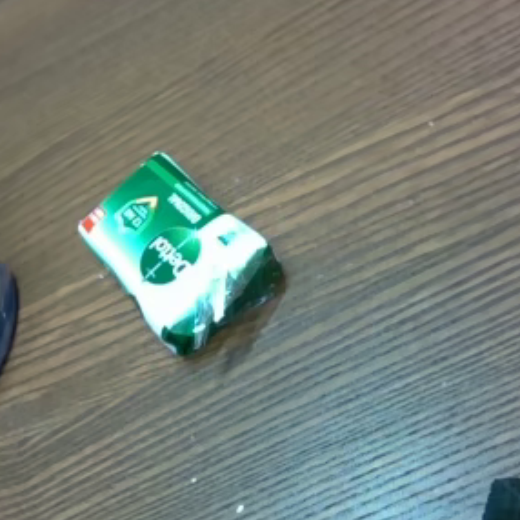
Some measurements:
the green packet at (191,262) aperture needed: 2 in
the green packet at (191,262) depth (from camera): 9 in
